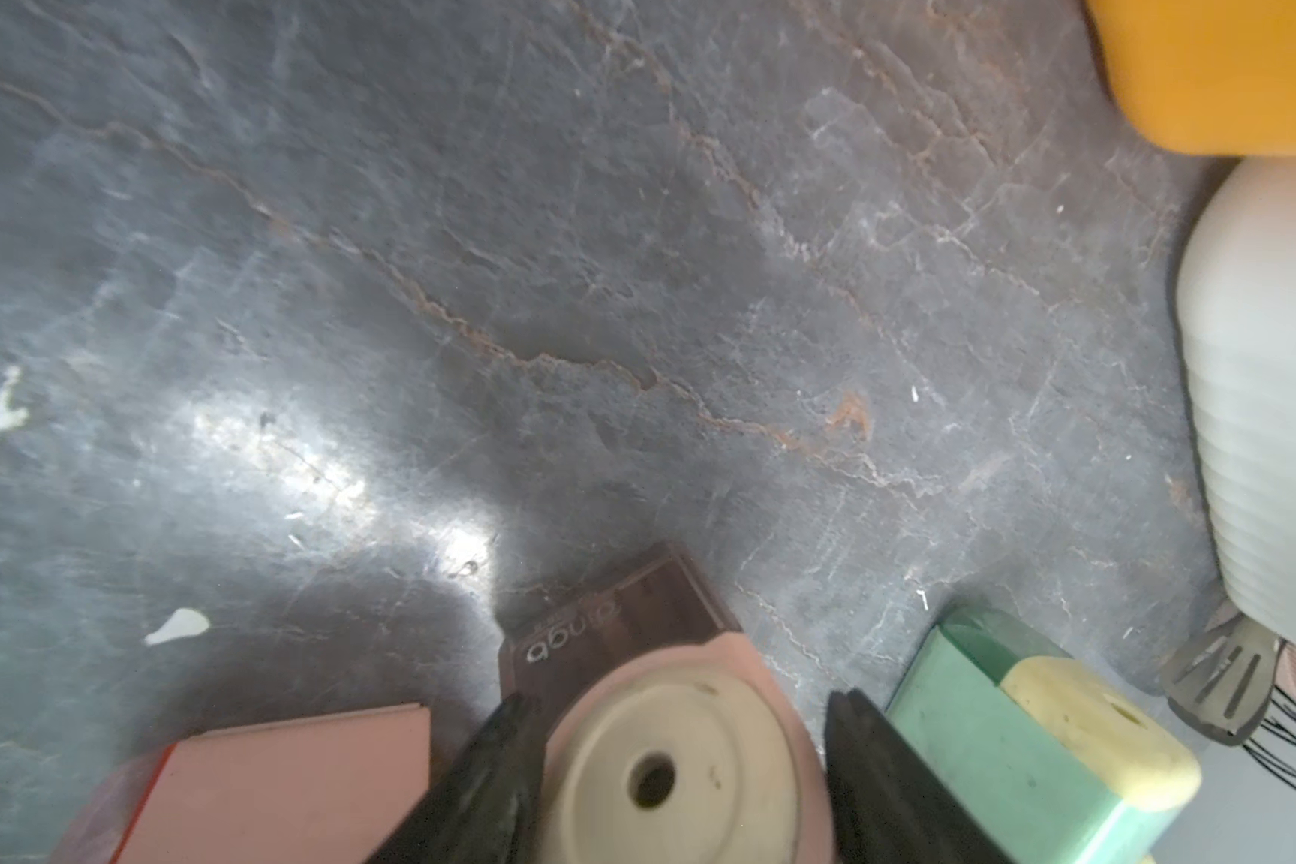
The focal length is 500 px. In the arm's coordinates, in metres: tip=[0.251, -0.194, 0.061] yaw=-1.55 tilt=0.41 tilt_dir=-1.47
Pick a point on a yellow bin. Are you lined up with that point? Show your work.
Yellow bin: at (1249, 61)
Going straight down, the gripper lands at: (680, 711)
Error right in the image ≈ 0.142 m
Error up in the image ≈ 0.106 m
Image right, in the arm's axes = (cos(yaw), sin(yaw)) = (cos(-1.55), sin(-1.55)) = (0.021, -1.000)
Image up, in the arm's axes = (-sin(yaw), cos(yaw)) = (1.000, 0.021)
Move = error right × image right + error up × image up = 0.142 × (0.021, -1.000) + 0.106 × (1.000, 0.021) = (0.109, -0.140) m
New position = tip + move = (0.251, -0.194) + (0.109, -0.140) = (0.360, -0.334) m
Distance to move = √(0.109² + (-0.140)²) = 0.177 m
Lined up (within 0.02 m)? 0.177 ≥ 0.02, so no
